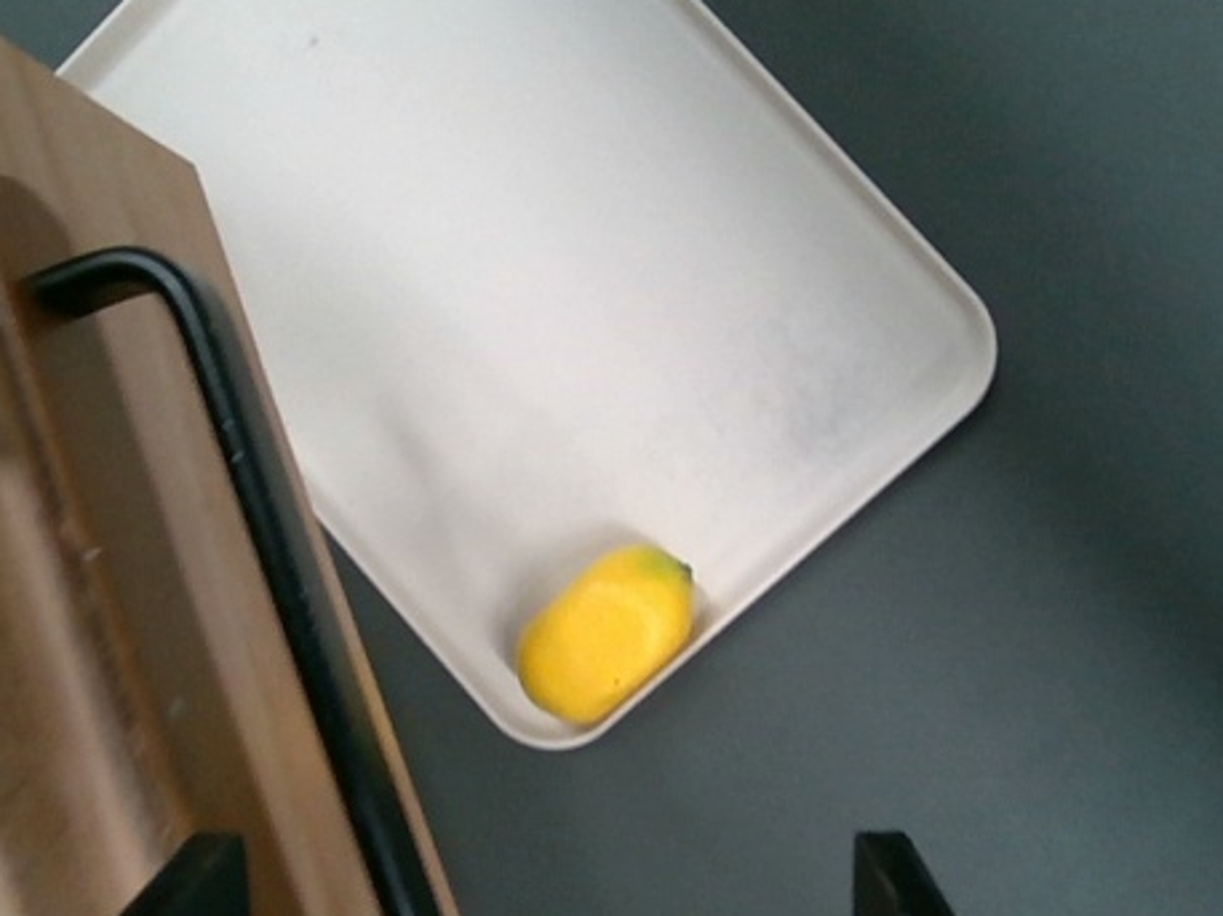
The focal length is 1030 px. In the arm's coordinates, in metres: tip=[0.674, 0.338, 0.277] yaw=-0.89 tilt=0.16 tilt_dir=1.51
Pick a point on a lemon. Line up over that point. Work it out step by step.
Lemon: at (620, 623)
Spot straight below the gripper: (660, 619)
Error right in the image ~ -0.015 m
Error up in the image ~ -0.002 m
Image right, in the arm's axes = (cos(yaw), sin(yaw)) = (cos(-0.89), sin(-0.89)) = (0.629, -0.777)
Image up, in the arm's axes = (-sin(yaw), cos(yaw)) = (0.777, 0.629)
Move = error right * image right + error up * image up = -0.015 * (0.629, -0.777) + (-0.002) * (0.777, 0.629) = (-0.011, 0.010) m
Goal = tip + move = (0.674, 0.338) + (-0.011, 0.010) = (0.663, 0.348) m
Distance to move = sqrt((-0.011)**2 + 0.010**2) = 0.015 m
Lined up to begin with (within 0.02 m)? 0.015 < 0.02, so yes
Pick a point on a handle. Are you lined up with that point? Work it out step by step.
Handle: at (97, 281)
Spot straight below the gripper: (660, 619)
Error right in the image ~ -0.085 m
Error up in the image ~ 0.093 m
Image right, in the arm's axes = (cos(yaw), sin(yaw)) = (cos(-0.89), sin(-0.89)) = (0.629, -0.777)
Image up, in the arm's axes = (-sin(yaw), cos(yaw)) = (0.777, 0.629)
Move = error right * image right + error up * image up = -0.085 * (0.629, -0.777) + 0.093 * (0.777, 0.629) = (0.019, 0.125) m
Goal = tip + move = (0.674, 0.338) + (0.019, 0.125) = (0.693, 0.463) m
Distance to move = sqrt(0.019**2 + 0.125**2) = 0.126 m
Lined up (within 0.02 m)? 0.126 >= 0.02, so no
